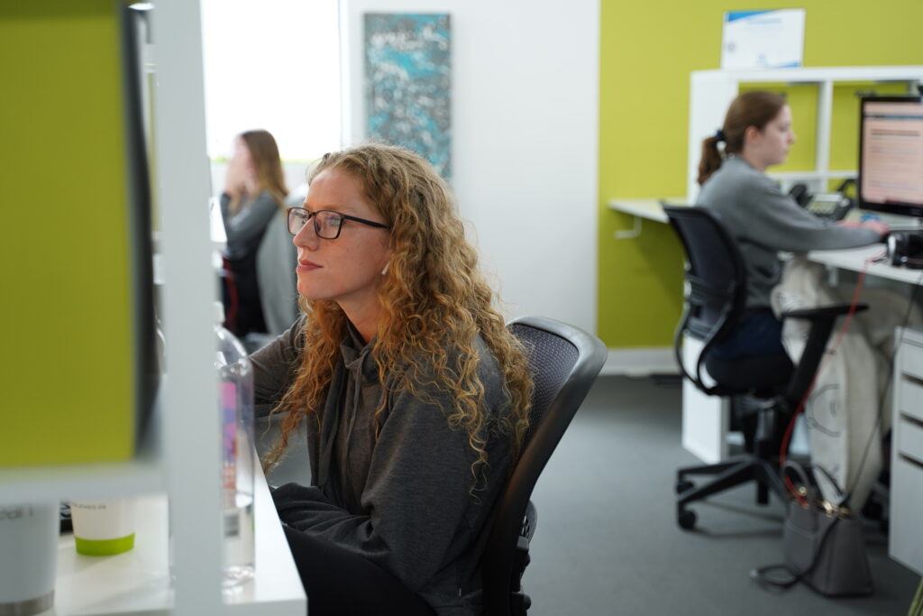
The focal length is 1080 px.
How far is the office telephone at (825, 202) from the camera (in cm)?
376.8
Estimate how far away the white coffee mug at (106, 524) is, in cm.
107.8
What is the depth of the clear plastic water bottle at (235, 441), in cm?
95.2
